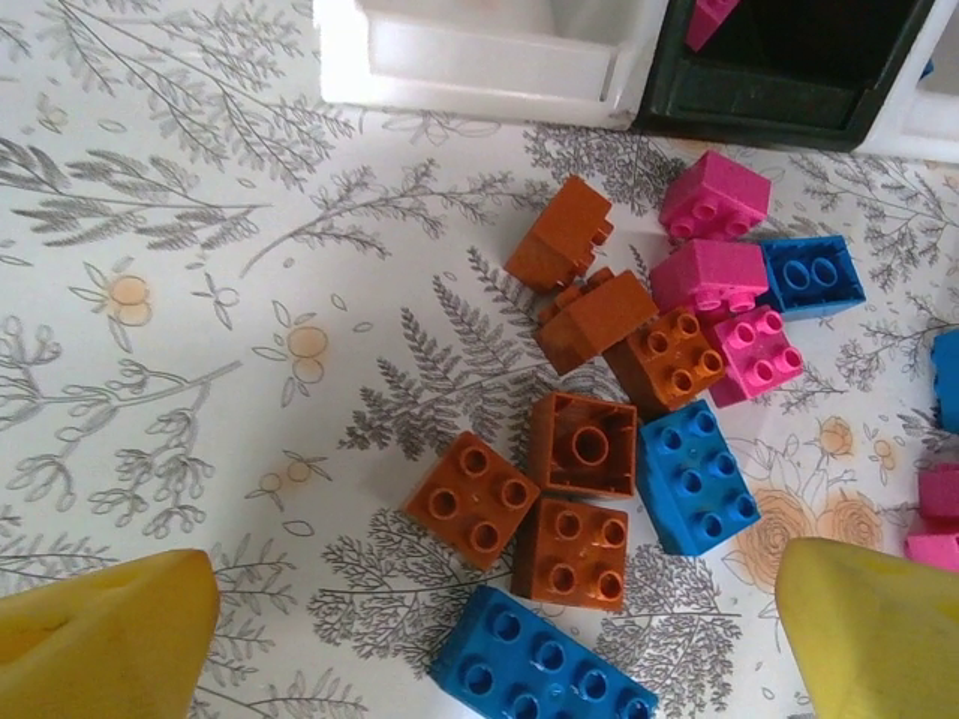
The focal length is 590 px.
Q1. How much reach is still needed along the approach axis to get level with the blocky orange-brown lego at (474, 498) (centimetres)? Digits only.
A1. 7.5

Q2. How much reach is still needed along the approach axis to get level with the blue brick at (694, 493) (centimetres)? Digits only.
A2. 9.0

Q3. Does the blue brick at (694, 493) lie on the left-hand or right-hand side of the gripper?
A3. right

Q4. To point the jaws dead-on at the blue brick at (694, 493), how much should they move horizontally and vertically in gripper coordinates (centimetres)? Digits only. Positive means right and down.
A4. [6.9, 5.6]

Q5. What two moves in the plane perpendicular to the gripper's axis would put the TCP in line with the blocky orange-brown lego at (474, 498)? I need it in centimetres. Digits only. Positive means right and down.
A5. [-0.5, 4.5]

